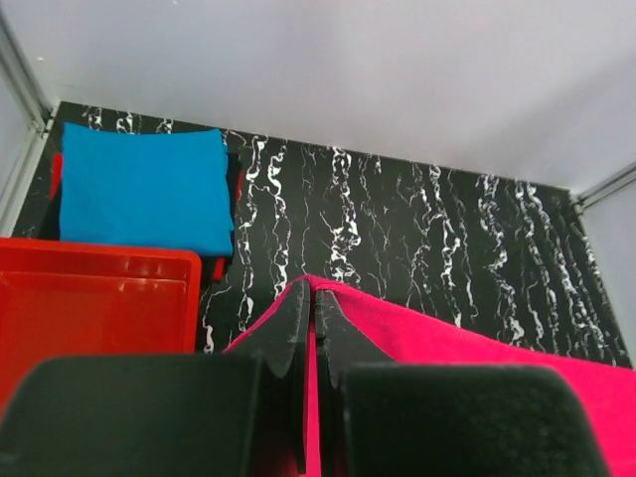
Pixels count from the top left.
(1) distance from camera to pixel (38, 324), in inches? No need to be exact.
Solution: Close to 20 in.
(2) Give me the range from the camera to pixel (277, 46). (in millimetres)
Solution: Estimated at 570 mm.
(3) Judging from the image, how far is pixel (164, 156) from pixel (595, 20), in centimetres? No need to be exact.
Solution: About 66 cm, straight-line.
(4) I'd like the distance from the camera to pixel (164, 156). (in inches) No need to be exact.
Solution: Somewhere near 23 in.
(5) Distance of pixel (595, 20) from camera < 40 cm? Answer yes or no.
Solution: no
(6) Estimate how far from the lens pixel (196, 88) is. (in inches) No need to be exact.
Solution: I'd estimate 25 in.
